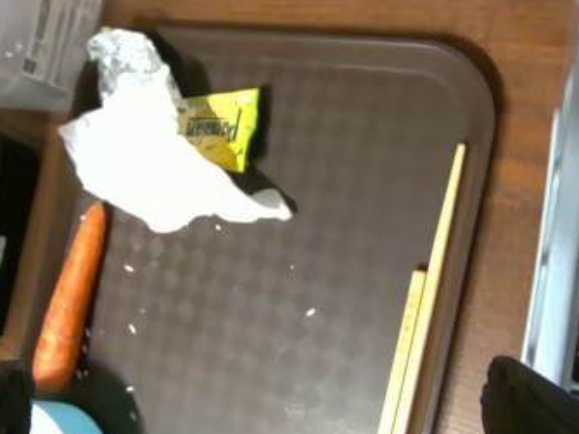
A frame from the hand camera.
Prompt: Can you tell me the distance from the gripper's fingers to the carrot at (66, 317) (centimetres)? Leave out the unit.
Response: 33.1

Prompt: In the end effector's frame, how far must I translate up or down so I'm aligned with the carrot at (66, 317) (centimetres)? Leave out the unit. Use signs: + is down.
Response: 16.5

